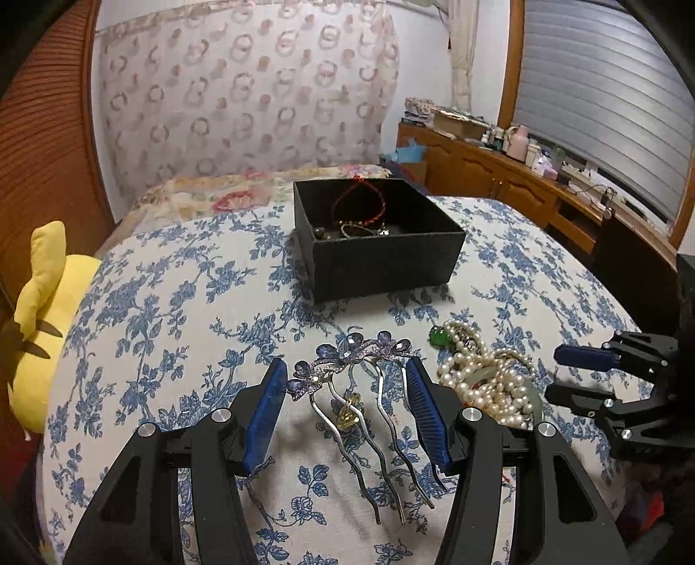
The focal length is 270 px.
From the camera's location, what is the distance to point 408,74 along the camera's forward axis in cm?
164.1

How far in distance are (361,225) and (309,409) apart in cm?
21.4

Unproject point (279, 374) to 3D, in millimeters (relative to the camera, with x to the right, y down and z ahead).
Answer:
(-29, 34, 110)

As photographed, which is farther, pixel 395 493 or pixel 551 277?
pixel 551 277

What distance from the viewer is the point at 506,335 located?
20.0 cm

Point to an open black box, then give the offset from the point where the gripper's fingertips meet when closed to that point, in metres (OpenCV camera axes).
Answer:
(378, 261), offset (0.024, -0.061, 0.068)

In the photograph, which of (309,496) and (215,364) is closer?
(309,496)

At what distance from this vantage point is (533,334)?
0.661ft

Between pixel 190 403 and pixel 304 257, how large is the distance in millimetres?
154

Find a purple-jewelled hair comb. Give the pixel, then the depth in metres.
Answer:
(352, 352), 0.133 metres

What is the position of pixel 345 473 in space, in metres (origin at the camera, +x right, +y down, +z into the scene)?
(-0.001, 0.095, 0.120)

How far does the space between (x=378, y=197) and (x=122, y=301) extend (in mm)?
299

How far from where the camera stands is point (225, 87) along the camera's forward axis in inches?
51.08

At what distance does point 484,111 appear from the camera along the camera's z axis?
1.517 meters

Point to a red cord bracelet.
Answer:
(359, 204)

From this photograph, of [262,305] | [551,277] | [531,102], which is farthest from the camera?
[531,102]

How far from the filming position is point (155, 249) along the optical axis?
25.6 centimetres

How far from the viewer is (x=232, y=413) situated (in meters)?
0.076

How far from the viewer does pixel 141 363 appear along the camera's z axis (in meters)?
0.152

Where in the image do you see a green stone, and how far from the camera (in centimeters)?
(439, 337), 18.7 centimeters

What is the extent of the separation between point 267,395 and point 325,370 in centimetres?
4.3
